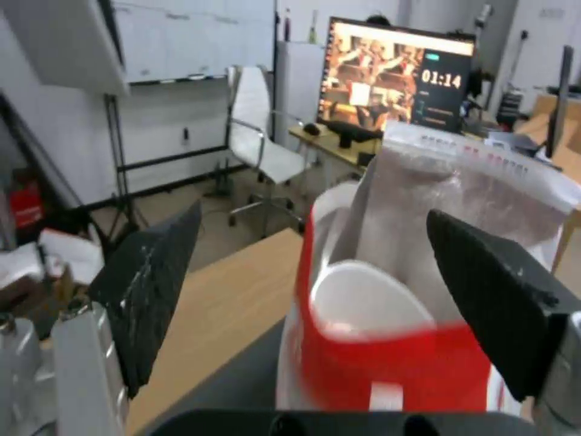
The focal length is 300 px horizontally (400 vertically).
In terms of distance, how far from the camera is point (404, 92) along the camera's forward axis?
1.300 meters

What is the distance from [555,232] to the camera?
1.074 feet

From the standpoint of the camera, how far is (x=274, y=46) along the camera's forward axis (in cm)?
309.8

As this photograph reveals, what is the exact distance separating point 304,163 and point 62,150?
1.892m

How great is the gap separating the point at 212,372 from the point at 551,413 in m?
0.520

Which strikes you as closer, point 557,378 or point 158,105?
point 557,378

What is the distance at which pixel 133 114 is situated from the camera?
99.44 inches

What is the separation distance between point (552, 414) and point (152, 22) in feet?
8.924

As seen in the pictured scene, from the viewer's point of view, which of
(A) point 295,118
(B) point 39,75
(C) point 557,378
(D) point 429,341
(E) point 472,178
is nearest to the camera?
(C) point 557,378

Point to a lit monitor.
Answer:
(396, 75)

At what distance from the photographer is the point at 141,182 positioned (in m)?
2.731

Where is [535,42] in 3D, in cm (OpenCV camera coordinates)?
(364.0, -195.1, 429.0)

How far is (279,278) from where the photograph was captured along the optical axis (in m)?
0.733

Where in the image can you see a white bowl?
(364, 304)

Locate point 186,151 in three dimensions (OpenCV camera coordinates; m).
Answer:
(-1.037, -0.510, 2.952)

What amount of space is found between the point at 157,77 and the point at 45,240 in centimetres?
129.9

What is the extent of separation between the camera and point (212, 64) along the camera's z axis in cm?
266.8

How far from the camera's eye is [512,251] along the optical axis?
9.1 centimetres

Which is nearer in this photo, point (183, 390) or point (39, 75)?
point (183, 390)
